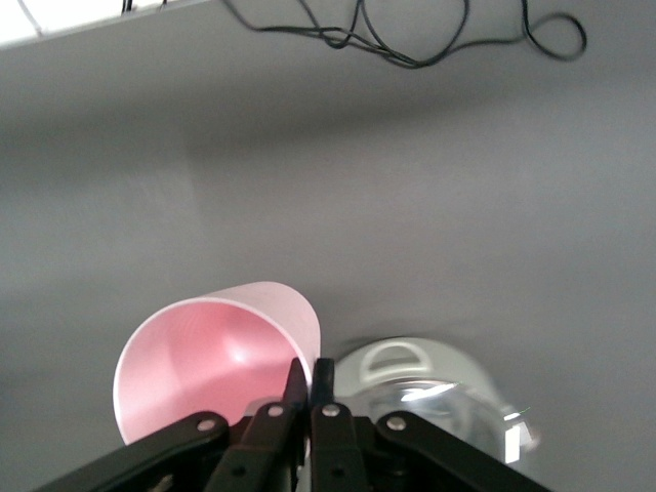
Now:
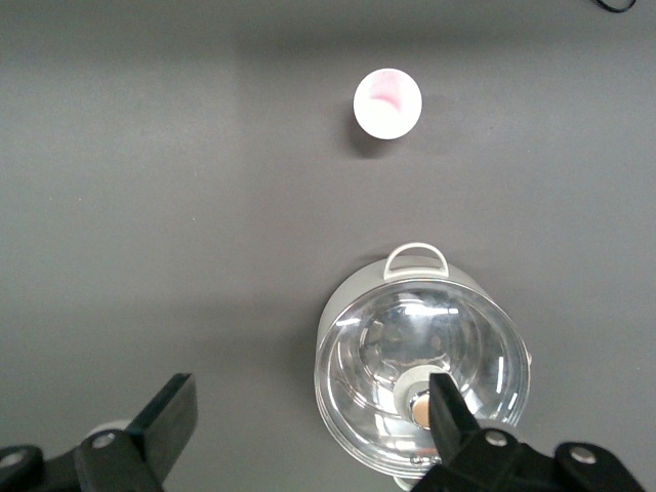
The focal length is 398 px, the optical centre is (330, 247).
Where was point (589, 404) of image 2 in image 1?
[613, 464]
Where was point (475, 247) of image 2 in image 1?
[461, 317]
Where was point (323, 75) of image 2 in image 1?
[278, 167]
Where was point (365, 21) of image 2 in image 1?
[312, 108]
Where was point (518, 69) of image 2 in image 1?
[476, 132]
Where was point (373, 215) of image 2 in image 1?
[351, 299]
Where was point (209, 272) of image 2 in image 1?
hidden
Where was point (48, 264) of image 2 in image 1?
[37, 388]
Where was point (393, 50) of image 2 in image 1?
[345, 133]
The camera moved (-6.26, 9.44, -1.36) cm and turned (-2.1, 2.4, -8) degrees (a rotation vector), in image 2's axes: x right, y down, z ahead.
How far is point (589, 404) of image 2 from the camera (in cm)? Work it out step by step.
In image 1: (613, 464)
Lens distortion: small
Without the rotation = (613, 464) rotated by (2.1, -2.4, 8) degrees = (553, 474)
Parallax in y = 474 - 404 = 70 px
Pixels from centre = 474 - 247 = 227 px
Depth = (focal length * move down - pixels from centre * move ahead) / parallax = (398 * 9.44 - 227 * (-1.36)) / 70 = (3757.12 - (-308.72)) / 70 = 4065.84 / 70 = 58.1 cm
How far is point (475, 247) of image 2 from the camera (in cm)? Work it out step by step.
In image 1: (461, 317)
Lens distortion: small
Without the rotation = (461, 317) rotated by (2.1, -2.4, 8) degrees = (432, 317)
Parallax in y = 317 - 247 = 70 px
Pixels from centre = 317 - 247 = 70 px
Depth = (focal length * move down - pixels from centre * move ahead) / parallax = (398 * 9.44 - 70 * (-1.36)) / 70 = (3757.12 - (-95.2)) / 70 = 3852.32 / 70 = 55.0 cm
